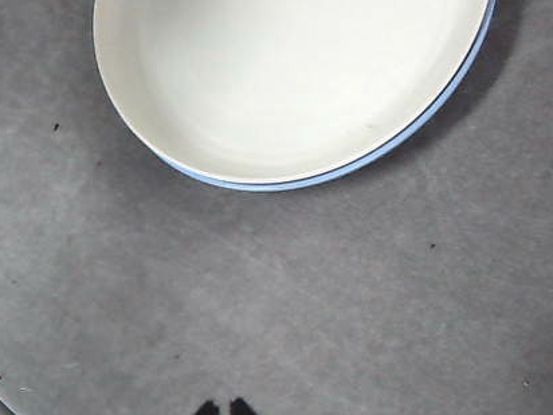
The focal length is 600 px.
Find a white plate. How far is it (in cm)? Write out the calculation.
Location: (266, 71)
Edges: (101, 71), (462, 71)
Apparent span = 462 - 101 = 361 px
Actual span ≈ 18.8 cm
Depth = focal length · actual span / apparent span = 600 · 18.8 / 361 = 31.2 cm
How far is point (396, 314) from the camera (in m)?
0.281
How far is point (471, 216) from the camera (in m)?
0.277
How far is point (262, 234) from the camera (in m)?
0.314
